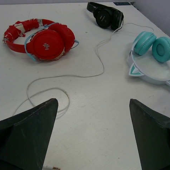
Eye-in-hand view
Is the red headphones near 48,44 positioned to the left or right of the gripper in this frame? left
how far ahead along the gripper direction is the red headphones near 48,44 0.228 metres
